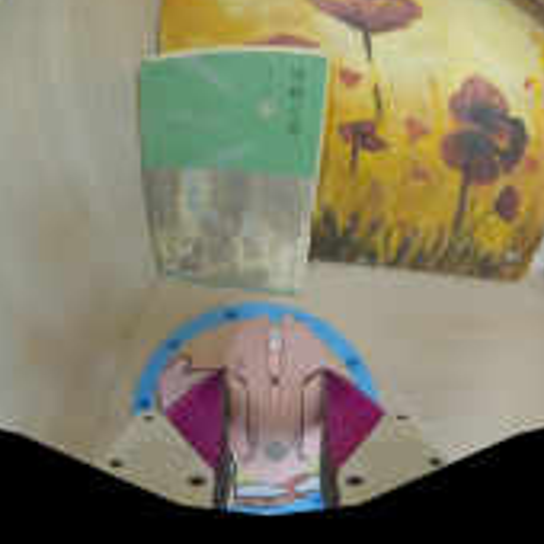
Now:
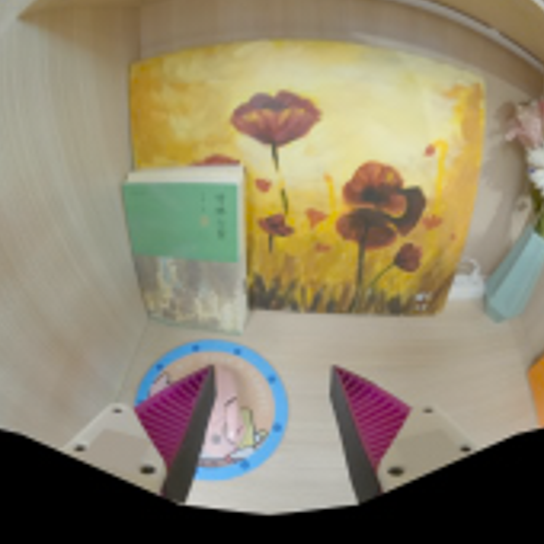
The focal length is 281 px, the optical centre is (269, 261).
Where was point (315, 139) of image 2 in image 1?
[416, 35]
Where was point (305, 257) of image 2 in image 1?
[398, 185]
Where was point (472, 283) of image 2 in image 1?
[541, 251]
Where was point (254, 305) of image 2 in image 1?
[315, 254]
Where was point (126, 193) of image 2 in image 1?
[144, 77]
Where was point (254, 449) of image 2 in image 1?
hidden
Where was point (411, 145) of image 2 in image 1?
[512, 72]
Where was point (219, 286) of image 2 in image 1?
[277, 216]
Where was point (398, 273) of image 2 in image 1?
[496, 222]
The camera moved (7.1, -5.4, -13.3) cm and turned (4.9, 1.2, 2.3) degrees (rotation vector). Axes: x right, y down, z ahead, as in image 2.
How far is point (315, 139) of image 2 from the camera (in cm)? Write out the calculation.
In image 1: (416, 35)
Lens distortion: too large to triangulate
Depth ≈ 31.7 cm
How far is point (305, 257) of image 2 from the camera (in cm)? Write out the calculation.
In image 1: (398, 185)
Lens distortion: too large to triangulate
Depth ≈ 39.8 cm
